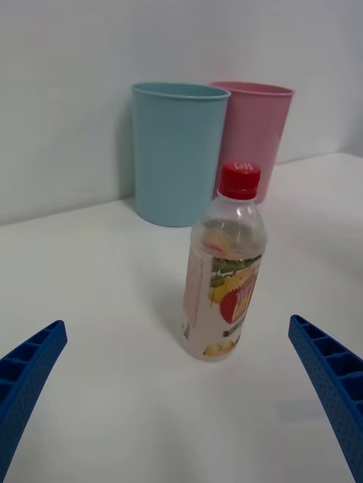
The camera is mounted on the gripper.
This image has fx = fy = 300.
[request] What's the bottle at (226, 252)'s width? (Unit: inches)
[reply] 2.5 inches
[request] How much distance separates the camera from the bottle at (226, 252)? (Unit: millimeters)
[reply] 243 millimeters
